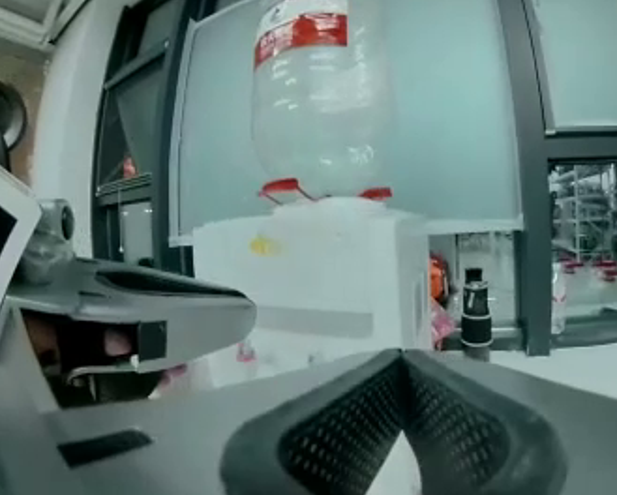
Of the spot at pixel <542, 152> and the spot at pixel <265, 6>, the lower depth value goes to the spot at pixel <265, 6>.
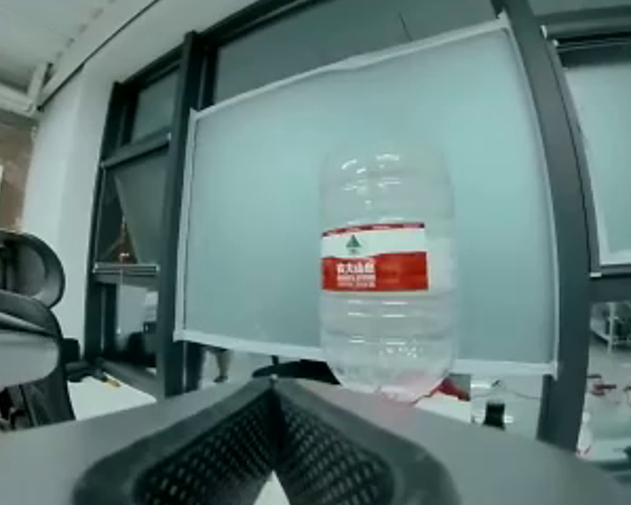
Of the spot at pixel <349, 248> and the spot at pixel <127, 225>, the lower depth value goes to the spot at pixel <349, 248>.
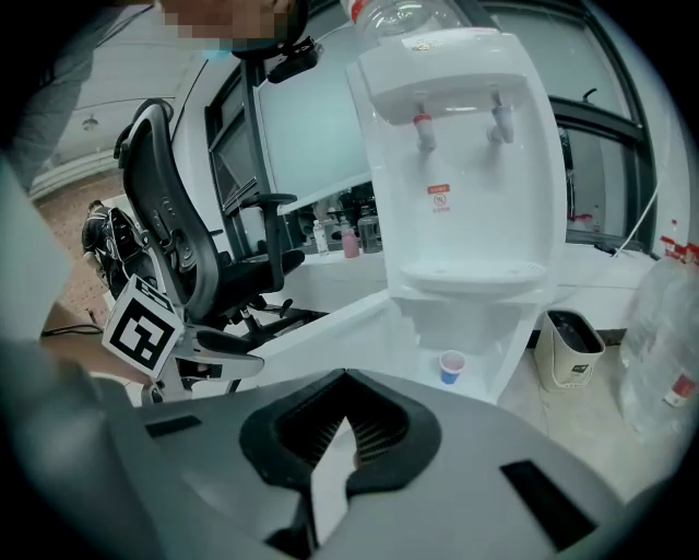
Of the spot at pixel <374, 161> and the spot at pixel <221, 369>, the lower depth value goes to the spot at pixel <221, 369>.
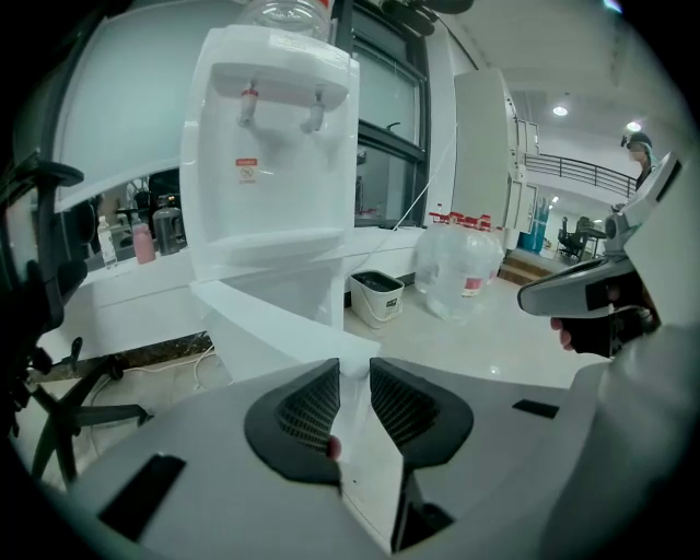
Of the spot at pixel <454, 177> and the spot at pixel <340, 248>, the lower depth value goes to the spot at pixel <340, 248>.
